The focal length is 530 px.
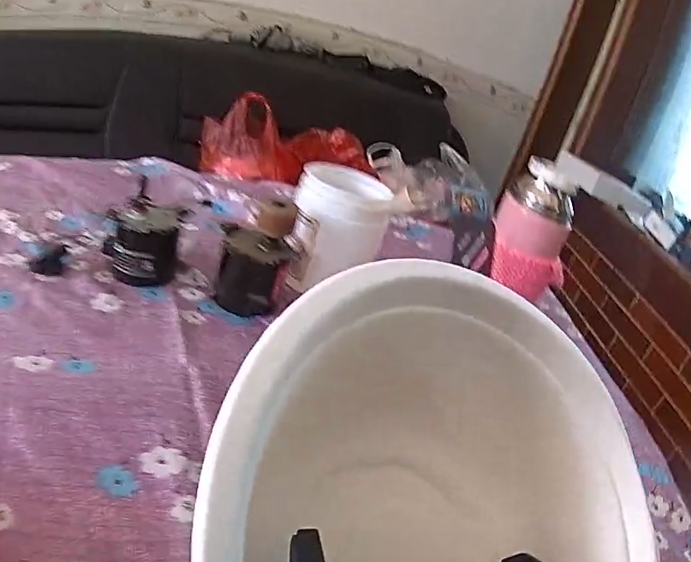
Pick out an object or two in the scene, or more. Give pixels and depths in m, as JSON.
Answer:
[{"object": "table", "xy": [60, 447], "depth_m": 0.253}, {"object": "white plates", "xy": [428, 447], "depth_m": 0.156}]

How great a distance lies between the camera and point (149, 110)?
130.8 cm

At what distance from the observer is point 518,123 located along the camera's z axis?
1.898 m

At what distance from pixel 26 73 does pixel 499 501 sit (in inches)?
60.66

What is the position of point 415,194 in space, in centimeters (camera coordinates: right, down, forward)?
(17.8, -22.0, 131.1)

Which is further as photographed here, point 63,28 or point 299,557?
point 63,28

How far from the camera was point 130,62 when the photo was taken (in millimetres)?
1297

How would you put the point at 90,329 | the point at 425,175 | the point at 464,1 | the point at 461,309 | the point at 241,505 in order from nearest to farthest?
the point at 241,505 → the point at 461,309 → the point at 90,329 → the point at 425,175 → the point at 464,1

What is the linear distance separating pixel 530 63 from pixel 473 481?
198.7cm

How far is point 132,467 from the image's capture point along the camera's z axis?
10.27 inches

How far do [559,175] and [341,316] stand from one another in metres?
0.389

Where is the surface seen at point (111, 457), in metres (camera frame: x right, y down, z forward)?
(-0.130, 0.095, 0.261)

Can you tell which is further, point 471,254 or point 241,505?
point 471,254

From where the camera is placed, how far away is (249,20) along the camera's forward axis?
151.8cm

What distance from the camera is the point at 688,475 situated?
0.860 m

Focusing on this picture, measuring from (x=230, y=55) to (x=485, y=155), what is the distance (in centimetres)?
100.6

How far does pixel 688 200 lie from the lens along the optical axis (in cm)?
128.4

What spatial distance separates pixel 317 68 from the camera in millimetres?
1464
